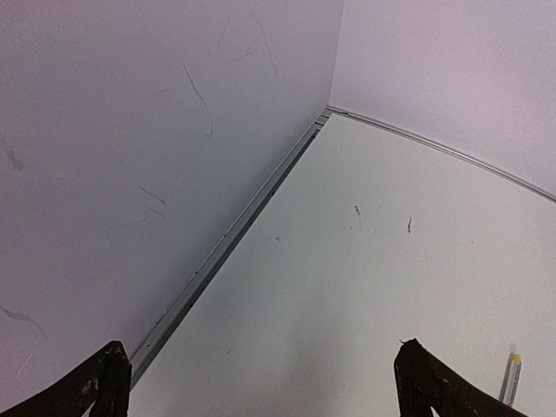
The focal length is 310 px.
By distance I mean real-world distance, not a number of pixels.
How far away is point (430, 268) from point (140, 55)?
310 mm

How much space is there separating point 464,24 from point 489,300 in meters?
0.39

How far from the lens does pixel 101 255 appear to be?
16.2 centimetres

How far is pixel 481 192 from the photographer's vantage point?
38.1cm

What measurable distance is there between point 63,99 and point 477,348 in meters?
0.35

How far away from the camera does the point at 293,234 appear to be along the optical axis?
0.31 metres

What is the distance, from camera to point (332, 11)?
0.39m

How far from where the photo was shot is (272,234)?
1.024ft

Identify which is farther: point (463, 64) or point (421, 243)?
point (463, 64)

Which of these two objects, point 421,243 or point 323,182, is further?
point 323,182

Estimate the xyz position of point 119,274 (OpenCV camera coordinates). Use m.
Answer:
(-0.103, 0.043, 0.181)

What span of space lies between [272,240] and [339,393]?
158 mm

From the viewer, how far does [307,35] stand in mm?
341

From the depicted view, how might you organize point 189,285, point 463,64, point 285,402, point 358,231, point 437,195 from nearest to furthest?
point 285,402 → point 189,285 → point 358,231 → point 437,195 → point 463,64

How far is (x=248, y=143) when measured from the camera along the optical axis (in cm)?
29.8

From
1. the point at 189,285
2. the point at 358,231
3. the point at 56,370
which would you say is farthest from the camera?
the point at 358,231

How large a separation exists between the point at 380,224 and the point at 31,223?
0.31 metres

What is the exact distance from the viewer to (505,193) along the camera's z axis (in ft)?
1.27

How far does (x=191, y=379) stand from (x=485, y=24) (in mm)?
569

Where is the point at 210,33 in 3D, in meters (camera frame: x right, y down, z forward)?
(-0.045, -0.119, 0.185)

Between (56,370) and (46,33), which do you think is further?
(56,370)

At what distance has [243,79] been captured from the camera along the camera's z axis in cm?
24.9

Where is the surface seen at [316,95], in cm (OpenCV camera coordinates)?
(6.0, -17.3, 45.4)
